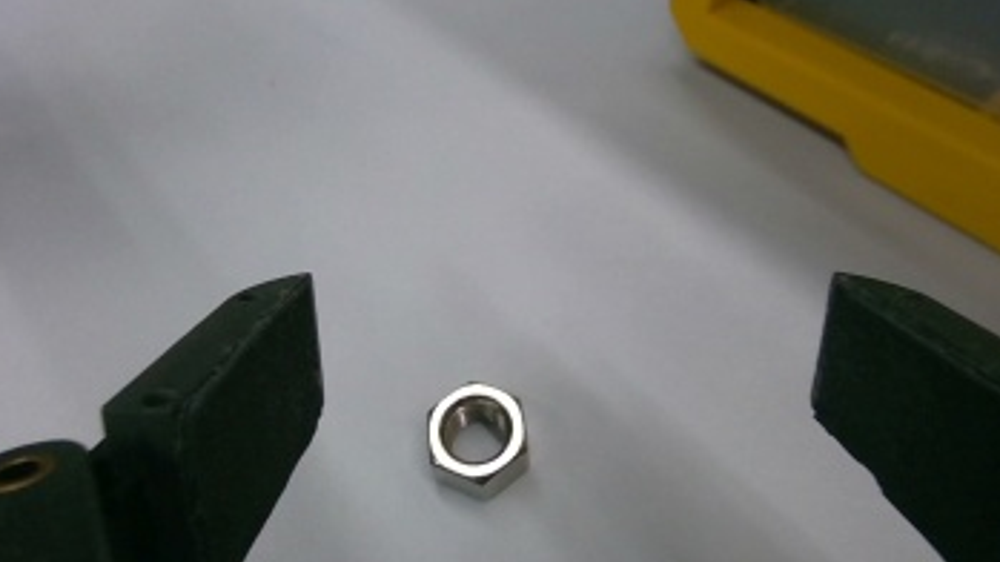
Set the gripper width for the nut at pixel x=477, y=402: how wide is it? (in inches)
Side to side, the width of the nut at pixel x=477, y=402 is about 0.8 inches.
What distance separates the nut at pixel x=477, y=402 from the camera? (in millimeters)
The distance from the camera to the nut at pixel x=477, y=402 is 135 millimeters.
